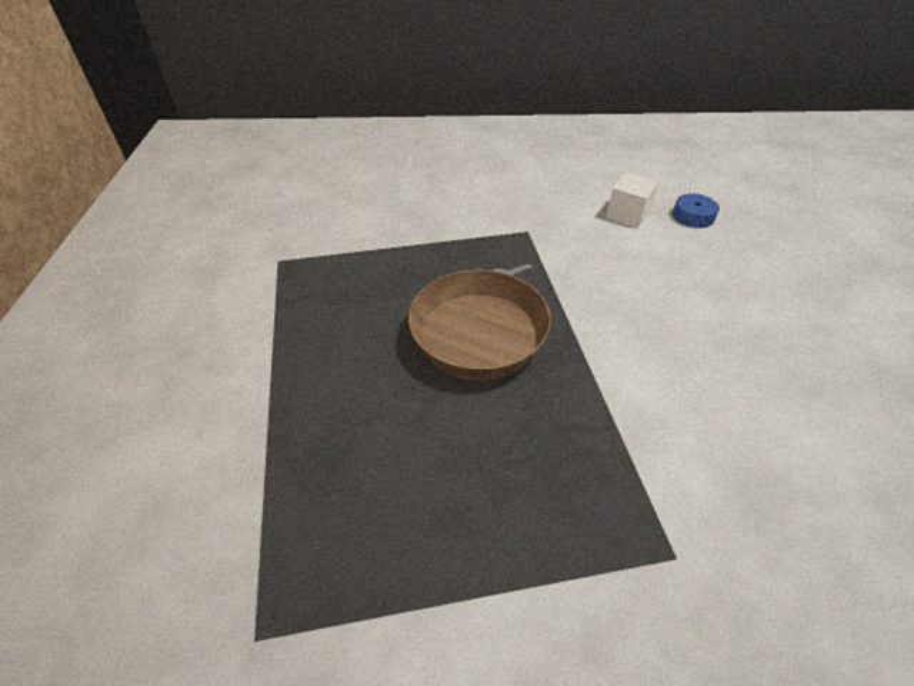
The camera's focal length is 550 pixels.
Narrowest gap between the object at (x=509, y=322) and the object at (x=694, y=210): 21.7cm
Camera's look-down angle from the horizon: 47°
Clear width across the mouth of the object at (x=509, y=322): 11.4cm
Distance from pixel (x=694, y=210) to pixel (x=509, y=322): 25.5cm
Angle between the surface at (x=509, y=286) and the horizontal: 70°
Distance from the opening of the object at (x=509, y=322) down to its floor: 2.2cm
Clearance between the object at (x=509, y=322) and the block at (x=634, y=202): 17.0cm
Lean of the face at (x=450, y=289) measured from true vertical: 22°
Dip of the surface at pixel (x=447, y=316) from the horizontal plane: 0°
